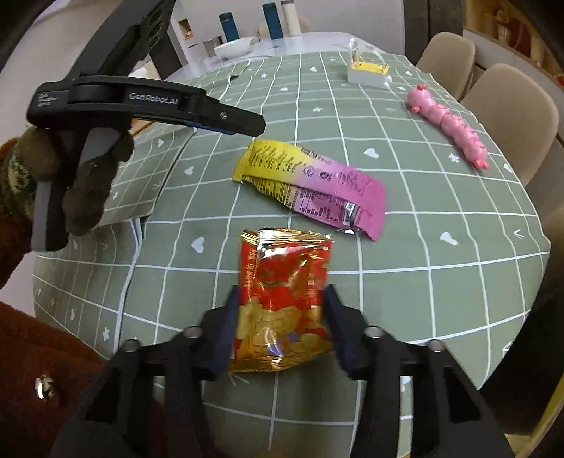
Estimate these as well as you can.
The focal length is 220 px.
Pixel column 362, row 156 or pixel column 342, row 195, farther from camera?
pixel column 362, row 156
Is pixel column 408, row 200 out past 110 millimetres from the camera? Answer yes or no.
yes
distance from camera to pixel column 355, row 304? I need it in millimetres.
126
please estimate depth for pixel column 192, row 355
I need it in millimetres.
65
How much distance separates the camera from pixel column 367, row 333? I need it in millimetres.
74
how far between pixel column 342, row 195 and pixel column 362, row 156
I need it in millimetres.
71
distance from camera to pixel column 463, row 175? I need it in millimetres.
155
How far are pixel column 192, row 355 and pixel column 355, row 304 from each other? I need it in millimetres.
98
